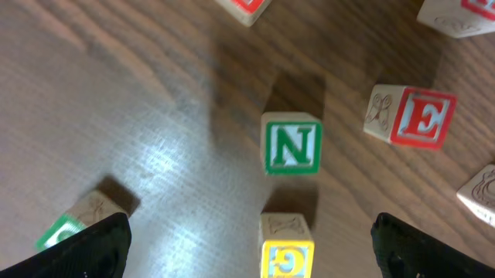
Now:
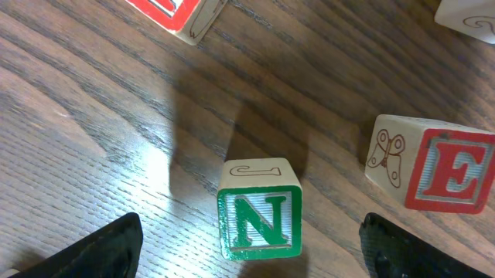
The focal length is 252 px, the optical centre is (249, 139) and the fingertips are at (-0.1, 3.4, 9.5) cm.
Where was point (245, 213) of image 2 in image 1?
[283, 140]
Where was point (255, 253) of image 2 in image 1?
[287, 170]
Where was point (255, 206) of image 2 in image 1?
[291, 134]
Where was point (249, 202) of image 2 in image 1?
[287, 131]
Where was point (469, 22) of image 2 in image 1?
[439, 20]
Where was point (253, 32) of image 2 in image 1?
[290, 21]
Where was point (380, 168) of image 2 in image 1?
[374, 121]
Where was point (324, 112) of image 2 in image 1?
[336, 81]
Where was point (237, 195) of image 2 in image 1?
[279, 126]
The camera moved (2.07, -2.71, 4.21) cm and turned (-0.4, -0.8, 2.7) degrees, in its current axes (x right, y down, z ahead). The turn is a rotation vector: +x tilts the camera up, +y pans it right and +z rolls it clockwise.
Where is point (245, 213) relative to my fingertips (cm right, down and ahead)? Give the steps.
In image 1: (283, 140)
Lens distortion: small
Corrected for the turn = (283, 140) rotated by (0.4, 0.8, -2.7) degrees = (287, 137)
Disparity in y = 137 − 213 = -76 px
Pixels from centre = 137 − 139 = -2 px
Depth = (focal length × move down − pixels from centre × move ahead) / disparity = (252 × (-2.71) − (-2) × 4.21) / (-76) = (-682.92 − (-8.42)) / (-76) = -674.5 / (-76) = 8.9 cm
Right of the camera = (x − centre x) × depth / focal length = (245 − 249) × 8.9 / 252 = -0.1 cm
Down from the camera = (y − centre y) × depth / focal length = (213 − 139) × 8.9 / 252 = 2.6 cm
Offset = (right, down, depth) − fingertips = (-0.1, 2.6, 8.9) − (-0.1, 3.4, 9.5) = (0.0, -0.8, -0.6) cm
Between the fingers? yes
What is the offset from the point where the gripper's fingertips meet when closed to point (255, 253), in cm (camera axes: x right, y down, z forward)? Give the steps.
In image 1: (287, 170)
Lens distortion: small
Corrected for the turn = (287, 170) rotated by (0.4, 0.8, -2.7) degrees = (292, 166)
Disparity in y = 166 − 253 = -87 px
Pixels from centre = 166 − 139 = 27 px
Depth = (focal length × move down − pixels from centre × move ahead) / disparity = (252 × (-2.71) − 27 × 4.21) / (-87) = (-682.92 − 113.67) / (-87) = -796.59 / (-87) = 9.2 cm
Right of the camera = (x − centre x) × depth / focal length = (255 − 249) × 9.2 / 252 = 0.2 cm
Down from the camera = (y − centre y) × depth / focal length = (253 − 139) × 9.2 / 252 = 4.2 cm
Offset = (right, down, depth) − fingertips = (0.2, 4.2, 9.2) − (-0.1, 3.4, 9.5) = (0.3, 0.8, -0.3) cm
Between the fingers? yes
